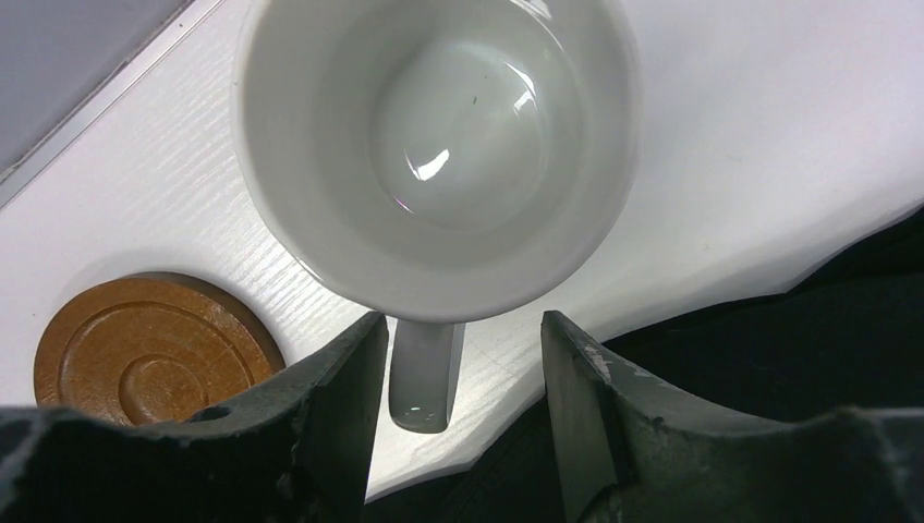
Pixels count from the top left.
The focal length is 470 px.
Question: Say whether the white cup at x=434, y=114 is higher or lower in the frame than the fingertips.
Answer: higher

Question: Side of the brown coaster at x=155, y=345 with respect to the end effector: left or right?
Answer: left

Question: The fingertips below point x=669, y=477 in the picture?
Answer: no

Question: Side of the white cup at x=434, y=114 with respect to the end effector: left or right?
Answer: left

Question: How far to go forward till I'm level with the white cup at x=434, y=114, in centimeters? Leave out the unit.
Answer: 7

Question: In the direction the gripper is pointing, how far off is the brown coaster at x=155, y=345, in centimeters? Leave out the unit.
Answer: 2

